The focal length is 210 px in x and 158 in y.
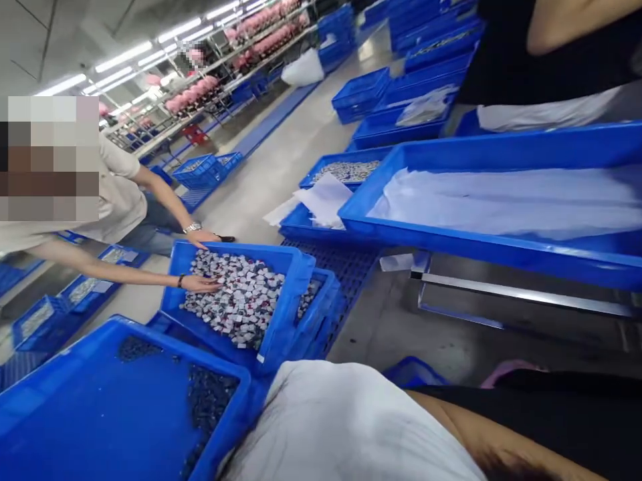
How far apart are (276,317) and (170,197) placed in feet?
2.069

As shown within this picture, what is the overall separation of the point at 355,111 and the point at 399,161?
2.054 meters

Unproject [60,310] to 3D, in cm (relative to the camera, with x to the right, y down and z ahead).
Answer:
(-264.7, 96.3, 158.6)

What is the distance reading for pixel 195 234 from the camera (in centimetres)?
70.0

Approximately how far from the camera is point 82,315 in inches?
66.13

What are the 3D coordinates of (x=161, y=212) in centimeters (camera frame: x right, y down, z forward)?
(-82.0, -19.7, 94.6)

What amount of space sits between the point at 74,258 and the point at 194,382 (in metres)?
0.579

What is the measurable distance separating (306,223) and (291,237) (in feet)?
0.557

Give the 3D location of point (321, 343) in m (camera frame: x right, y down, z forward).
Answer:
(-0.002, 0.574, 0.901)

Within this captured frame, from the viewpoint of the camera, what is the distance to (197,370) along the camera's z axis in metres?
0.499

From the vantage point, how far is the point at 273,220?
1720 millimetres

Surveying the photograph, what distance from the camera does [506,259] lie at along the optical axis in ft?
1.797

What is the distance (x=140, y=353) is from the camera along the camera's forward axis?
57.3 cm

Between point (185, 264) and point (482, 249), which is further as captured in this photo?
point (185, 264)

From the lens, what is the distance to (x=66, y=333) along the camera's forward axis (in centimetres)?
157.9

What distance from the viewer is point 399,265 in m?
1.243

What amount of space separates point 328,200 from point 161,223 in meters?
0.930

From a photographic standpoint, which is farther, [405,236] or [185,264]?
[185,264]

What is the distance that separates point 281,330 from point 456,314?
718mm

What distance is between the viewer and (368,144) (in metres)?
1.890
